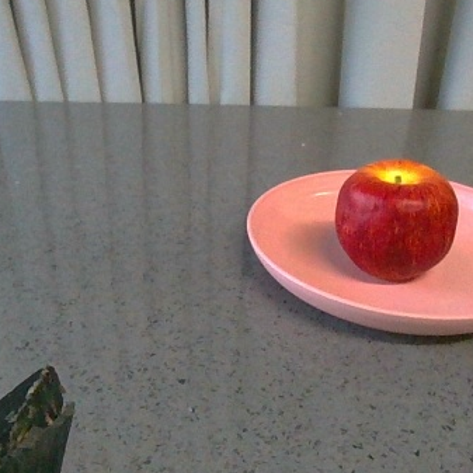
### Suppose the photo fades out column by column, beginning on the left. Is the apple gone before the middle of the picture?
no

### In an upside-down mirrored copy of this picture, flipped only top to bottom, which half holds the apple: left or right?
right

